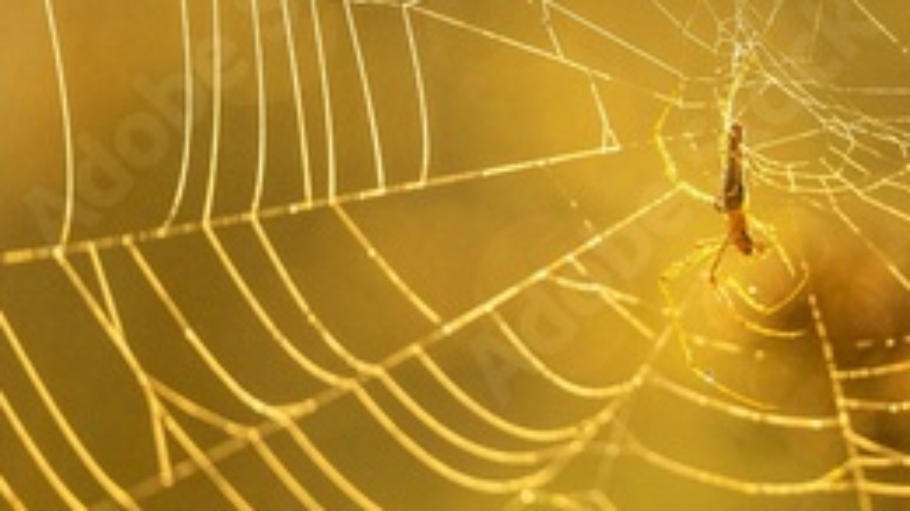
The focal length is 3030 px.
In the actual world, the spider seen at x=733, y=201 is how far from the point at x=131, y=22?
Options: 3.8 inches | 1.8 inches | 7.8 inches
1.8 inches
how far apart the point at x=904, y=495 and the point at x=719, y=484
0.5 inches
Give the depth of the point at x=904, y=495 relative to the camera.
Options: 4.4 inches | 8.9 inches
8.9 inches
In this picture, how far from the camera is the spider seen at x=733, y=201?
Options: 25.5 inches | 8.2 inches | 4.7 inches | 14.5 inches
8.2 inches
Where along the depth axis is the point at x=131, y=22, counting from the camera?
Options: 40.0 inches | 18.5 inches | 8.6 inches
8.6 inches
